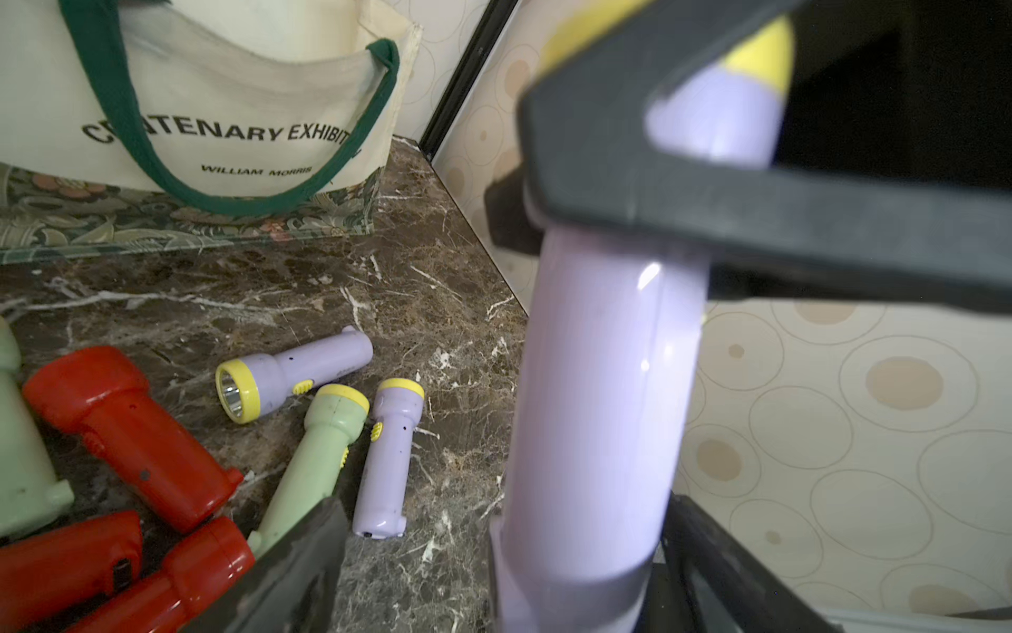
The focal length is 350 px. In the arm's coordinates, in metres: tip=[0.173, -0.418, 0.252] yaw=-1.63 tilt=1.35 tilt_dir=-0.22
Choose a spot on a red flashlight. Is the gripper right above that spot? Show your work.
Red flashlight: pixel (86, 392)
Going straight down, the gripper lands at: (501, 517)
Gap right in the picture ≈ -0.155 m
Gap up in the picture ≈ 0.089 m
Picture right, in the arm's axes = (cos(yaw), sin(yaw)) = (cos(-1.63), sin(-1.63)) = (-0.059, -0.998)
Picture up, in the arm's axes = (-sin(yaw), cos(yaw)) = (0.998, -0.059)
Move = gap right * picture right + gap up * picture up = -0.155 * (-0.059, -0.998) + 0.089 * (0.998, -0.059) = (0.098, 0.149) m
Target = tip + move = (0.173, -0.418) + (0.098, 0.149) = (0.271, -0.269) m
Distance to move = sqrt(0.098^2 + 0.149^2) = 0.178 m
Lined up (within 0.02 m)? 0.178 >= 0.02, so no
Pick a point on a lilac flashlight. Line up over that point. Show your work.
Lilac flashlight: pixel (377, 521)
Going straight down, the gripper lands at: (501, 517)
Gap right in the picture ≈ 0.036 m (as if seen from straight overhead; perspective puts the point's pixel left of the landing spot)
Gap up in the picture ≈ 0.062 m
Picture right, in the arm's axes = (cos(yaw), sin(yaw)) = (cos(-1.63), sin(-1.63)) = (-0.059, -0.998)
Picture up, in the arm's axes = (-sin(yaw), cos(yaw)) = (0.998, -0.059)
Move = gap right * picture right + gap up * picture up = 0.036 * (-0.059, -0.998) + 0.062 * (0.998, -0.059) = (0.060, -0.040) m
Target = tip + move = (0.173, -0.418) + (0.060, -0.040) = (0.233, -0.458) m
Distance to move = sqrt(0.060^2 + (-0.040)^2) = 0.072 m
Already lined up (within 0.02 m)? 0.072 >= 0.02, so no
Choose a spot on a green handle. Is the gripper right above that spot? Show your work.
Green handle: pixel (107, 54)
Going straight down, the gripper lands at: (501, 517)
Gap right in the picture ≈ -0.192 m
Gap up in the picture ≈ 0.163 m
Picture right, in the arm's axes = (cos(yaw), sin(yaw)) = (cos(-1.63), sin(-1.63)) = (-0.059, -0.998)
Picture up, in the arm's axes = (-sin(yaw), cos(yaw)) = (0.998, -0.059)
Move = gap right * picture right + gap up * picture up = -0.192 * (-0.059, -0.998) + 0.163 * (0.998, -0.059) = (0.174, 0.182) m
Target = tip + move = (0.173, -0.418) + (0.174, 0.182) = (0.347, -0.236) m
Distance to move = sqrt(0.174^2 + 0.182^2) = 0.252 m
Lined up (within 0.02 m)? 0.252 >= 0.02, so no
